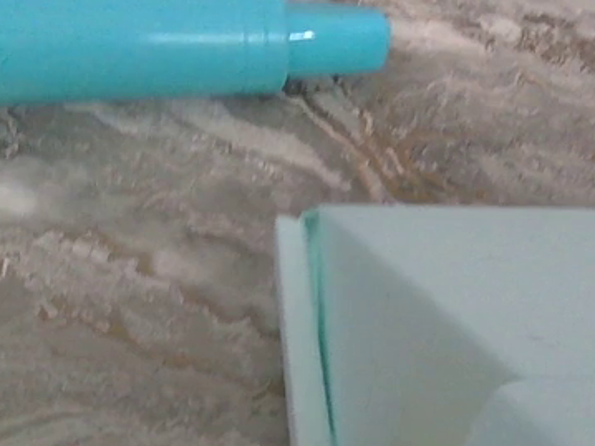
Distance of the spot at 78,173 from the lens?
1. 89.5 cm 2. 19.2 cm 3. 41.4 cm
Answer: 2
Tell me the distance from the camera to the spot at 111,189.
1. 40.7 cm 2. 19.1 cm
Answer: 2
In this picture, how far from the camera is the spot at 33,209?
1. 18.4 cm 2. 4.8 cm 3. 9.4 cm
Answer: 1
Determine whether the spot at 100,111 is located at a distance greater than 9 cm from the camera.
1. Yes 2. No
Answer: 1
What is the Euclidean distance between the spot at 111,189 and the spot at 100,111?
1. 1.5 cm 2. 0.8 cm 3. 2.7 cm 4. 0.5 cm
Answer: 3
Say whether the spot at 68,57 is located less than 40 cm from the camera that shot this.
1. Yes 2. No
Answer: 1
